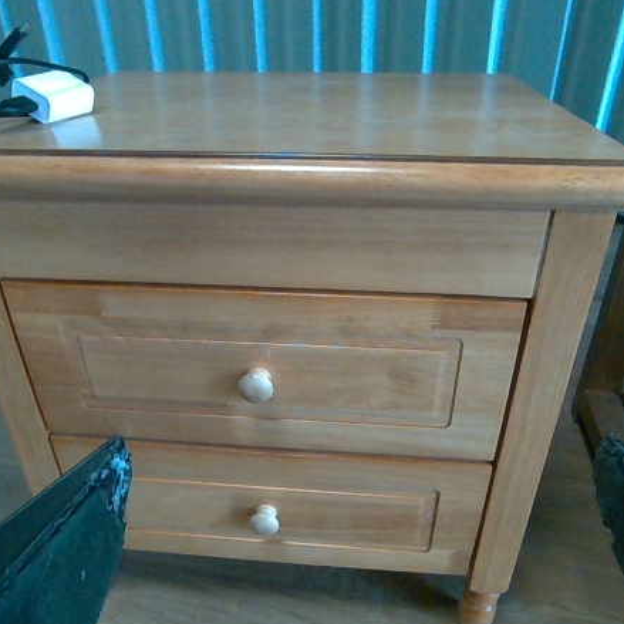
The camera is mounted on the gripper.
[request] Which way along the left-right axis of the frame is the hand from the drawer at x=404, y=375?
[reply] left
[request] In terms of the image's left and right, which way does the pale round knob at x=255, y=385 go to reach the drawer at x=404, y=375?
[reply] right
